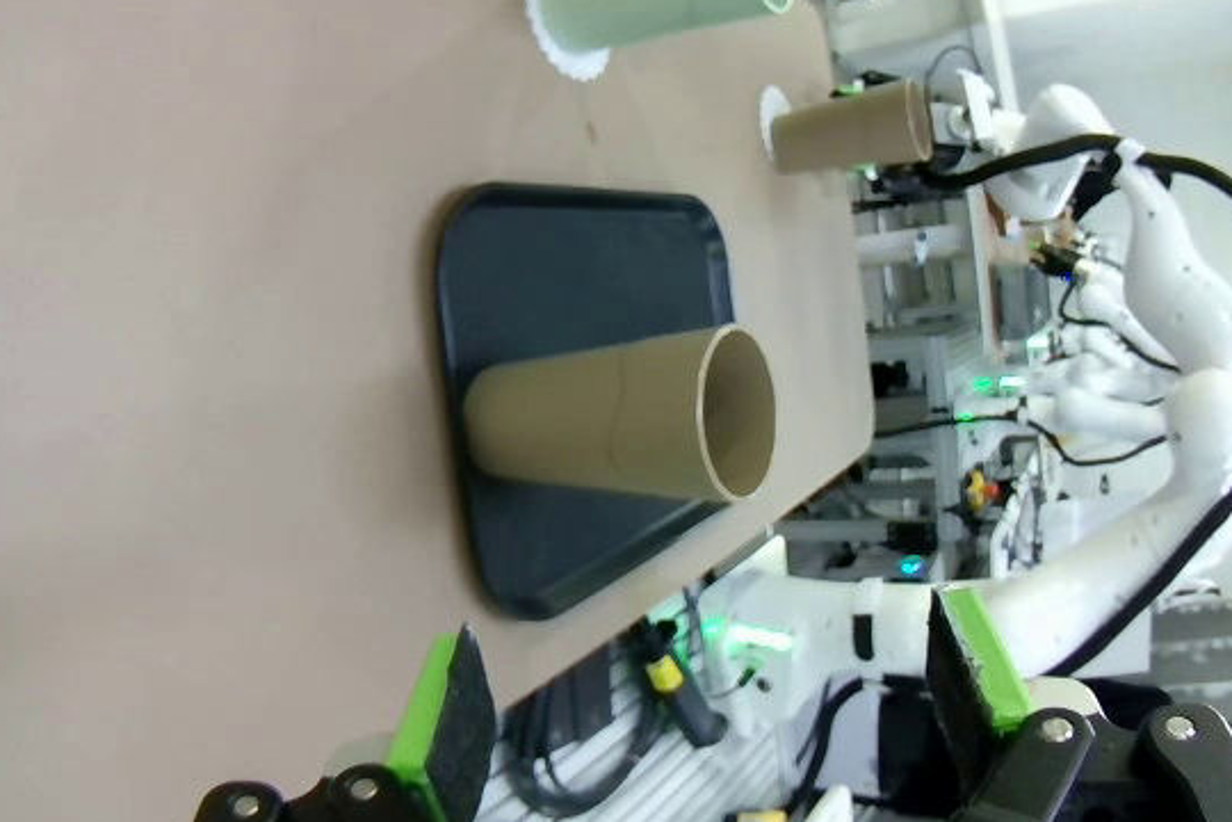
Comparing how far the tan cup near 667,416 and the white coaster near 580,65 are from the camera, the farther is the white coaster.
The tan cup near 667,416 has a width of 71 millimetres.
A ruler laid along the tan cup near 667,416 would read about 167 millimetres.
The actual distance between the white coaster near 580,65 and the tan cup near 667,416 is close to 315 millimetres.
